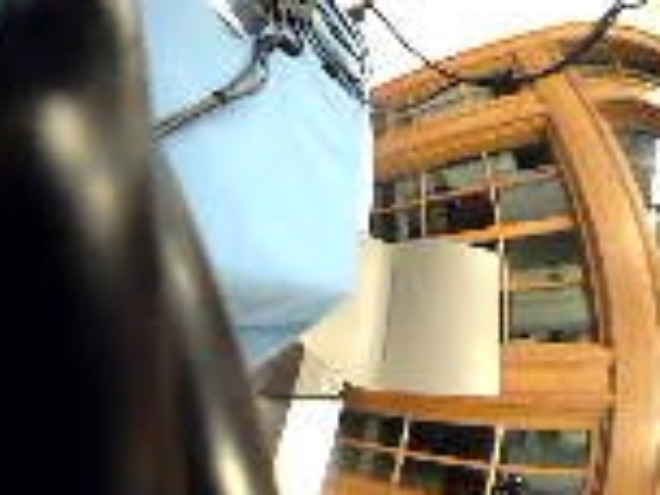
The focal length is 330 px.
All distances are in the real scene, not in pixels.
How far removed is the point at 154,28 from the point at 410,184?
6.334ft

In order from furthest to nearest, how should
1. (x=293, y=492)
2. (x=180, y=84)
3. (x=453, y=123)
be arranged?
(x=453, y=123), (x=293, y=492), (x=180, y=84)

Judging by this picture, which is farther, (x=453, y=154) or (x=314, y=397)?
(x=453, y=154)

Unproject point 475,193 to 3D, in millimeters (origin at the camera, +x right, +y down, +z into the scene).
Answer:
(771, -291, 1766)

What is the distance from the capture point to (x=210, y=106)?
184 millimetres

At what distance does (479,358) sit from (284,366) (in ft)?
2.14

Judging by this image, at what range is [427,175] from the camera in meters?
1.97

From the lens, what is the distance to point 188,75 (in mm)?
183

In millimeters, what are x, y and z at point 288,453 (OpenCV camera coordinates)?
(-97, 715, 1020)

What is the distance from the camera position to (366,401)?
48.70 inches

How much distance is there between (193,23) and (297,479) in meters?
1.26

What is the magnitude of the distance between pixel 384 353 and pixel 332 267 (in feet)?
2.33

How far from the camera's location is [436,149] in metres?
1.79

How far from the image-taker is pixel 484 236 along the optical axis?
1515 millimetres

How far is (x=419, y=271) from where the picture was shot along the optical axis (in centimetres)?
102.1

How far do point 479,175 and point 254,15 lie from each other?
1770 millimetres

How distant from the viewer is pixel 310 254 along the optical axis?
263 millimetres

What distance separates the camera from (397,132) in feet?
6.23

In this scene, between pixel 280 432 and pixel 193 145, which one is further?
pixel 280 432

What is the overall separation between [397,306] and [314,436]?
1.826 ft

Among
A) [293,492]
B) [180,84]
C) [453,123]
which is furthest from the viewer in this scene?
[453,123]

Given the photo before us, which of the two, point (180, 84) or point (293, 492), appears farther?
point (293, 492)

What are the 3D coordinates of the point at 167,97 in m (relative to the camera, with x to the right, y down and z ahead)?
(-0.084, -0.090, 0.165)
